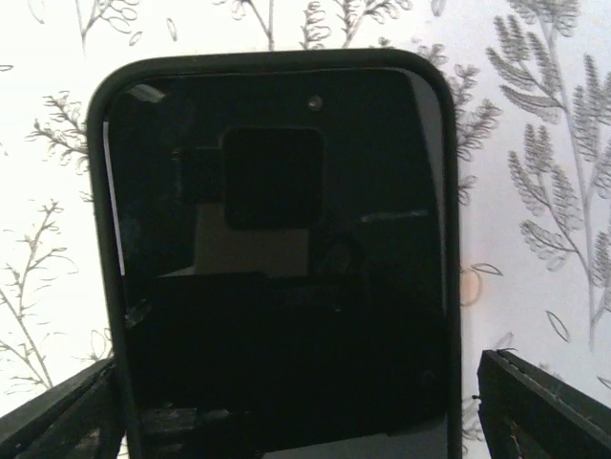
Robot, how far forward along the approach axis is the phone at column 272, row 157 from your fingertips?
19 mm.
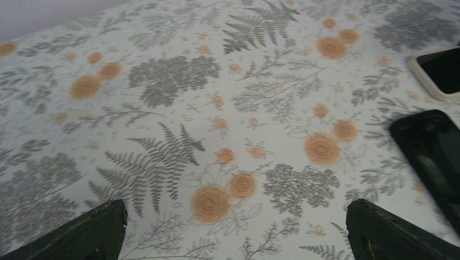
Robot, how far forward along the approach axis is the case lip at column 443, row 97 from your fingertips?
235 mm.
